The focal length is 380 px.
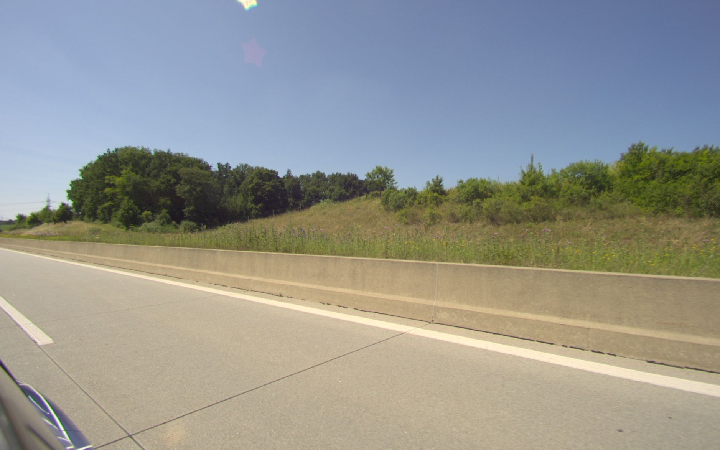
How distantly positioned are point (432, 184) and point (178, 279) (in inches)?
1430

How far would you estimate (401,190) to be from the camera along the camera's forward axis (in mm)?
46383

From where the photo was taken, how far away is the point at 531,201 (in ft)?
111

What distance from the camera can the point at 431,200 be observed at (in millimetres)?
43280

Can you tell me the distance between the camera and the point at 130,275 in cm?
1301

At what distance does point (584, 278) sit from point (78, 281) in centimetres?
1339

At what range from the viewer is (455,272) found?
5910mm

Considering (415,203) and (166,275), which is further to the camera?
(415,203)

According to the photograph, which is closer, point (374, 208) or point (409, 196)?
point (409, 196)

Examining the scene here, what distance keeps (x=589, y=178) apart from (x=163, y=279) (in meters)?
33.5

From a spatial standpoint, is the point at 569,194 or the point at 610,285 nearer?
the point at 610,285

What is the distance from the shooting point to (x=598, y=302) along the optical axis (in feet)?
15.2

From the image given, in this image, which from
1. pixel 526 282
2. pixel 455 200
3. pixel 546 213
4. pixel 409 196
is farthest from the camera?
pixel 409 196

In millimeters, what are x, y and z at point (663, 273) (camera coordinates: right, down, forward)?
(3518, 544, 4470)

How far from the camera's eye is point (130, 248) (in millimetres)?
15037

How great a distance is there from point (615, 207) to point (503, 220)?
839cm

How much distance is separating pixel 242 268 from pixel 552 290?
723cm

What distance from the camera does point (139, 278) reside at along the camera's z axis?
12.1 m

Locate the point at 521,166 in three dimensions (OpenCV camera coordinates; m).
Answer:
(15.99, -5.61, 38.08)

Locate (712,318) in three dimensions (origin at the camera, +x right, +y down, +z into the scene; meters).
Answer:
(3.63, 0.94, 3.97)

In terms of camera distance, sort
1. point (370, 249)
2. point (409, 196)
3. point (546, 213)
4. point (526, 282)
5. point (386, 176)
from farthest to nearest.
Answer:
point (386, 176) → point (409, 196) → point (546, 213) → point (370, 249) → point (526, 282)

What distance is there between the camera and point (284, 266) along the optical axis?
8.65 m

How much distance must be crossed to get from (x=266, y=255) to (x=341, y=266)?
252 cm
